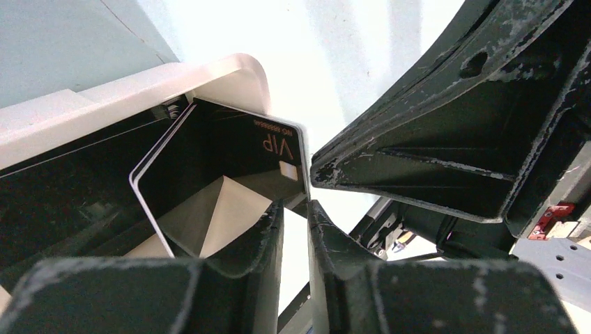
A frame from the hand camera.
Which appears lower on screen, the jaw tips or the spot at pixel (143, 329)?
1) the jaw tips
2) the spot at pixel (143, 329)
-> 2
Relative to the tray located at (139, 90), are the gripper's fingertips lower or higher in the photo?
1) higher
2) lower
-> 2
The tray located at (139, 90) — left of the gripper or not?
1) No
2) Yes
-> 2
